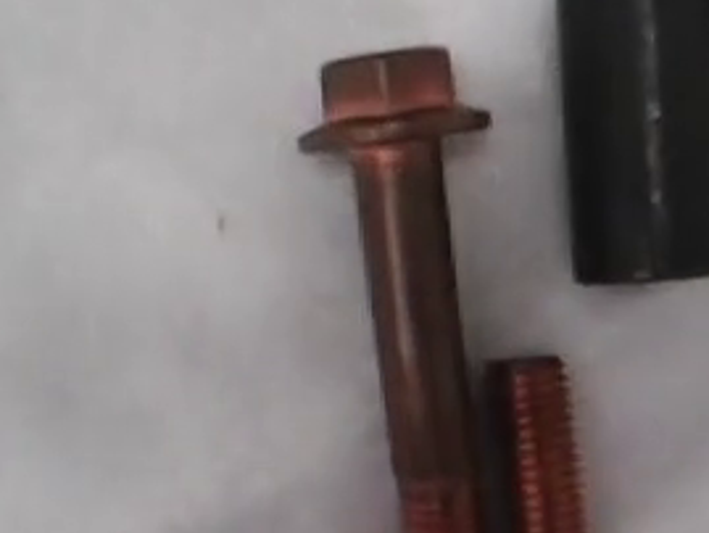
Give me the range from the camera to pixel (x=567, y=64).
The camera is 5 inches from pixel (x=567, y=64).
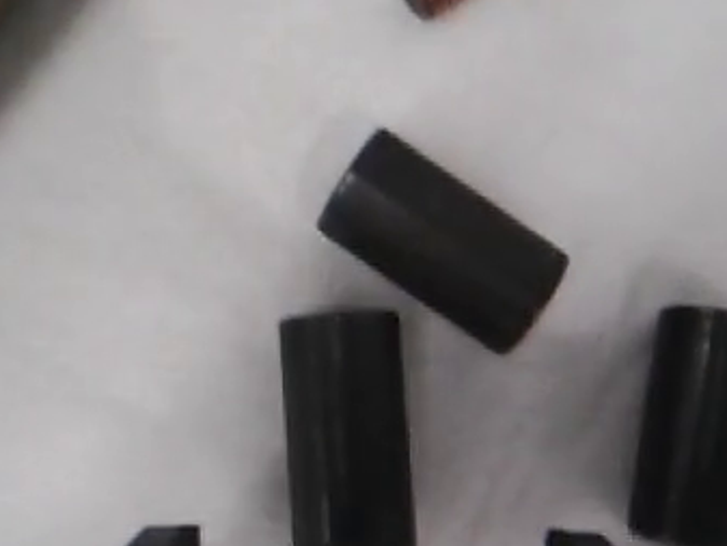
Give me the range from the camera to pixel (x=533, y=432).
The camera is 6 inches from pixel (x=533, y=432).
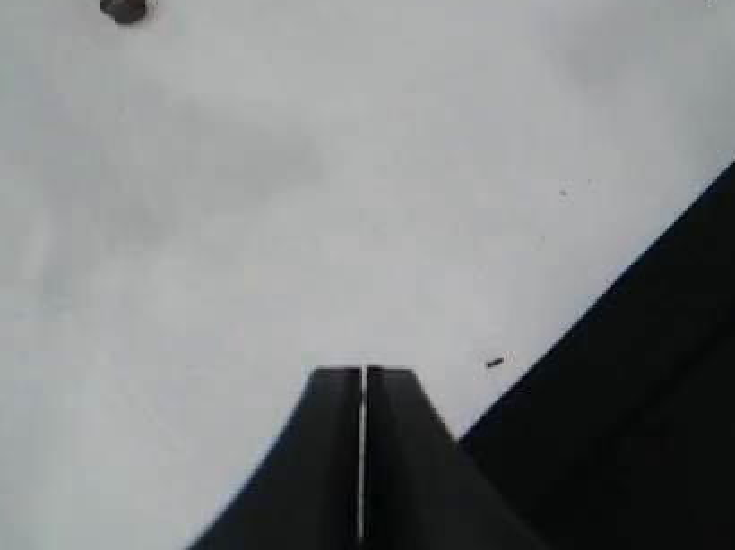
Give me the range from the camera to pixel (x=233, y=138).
The camera is 15 inches from pixel (x=233, y=138).
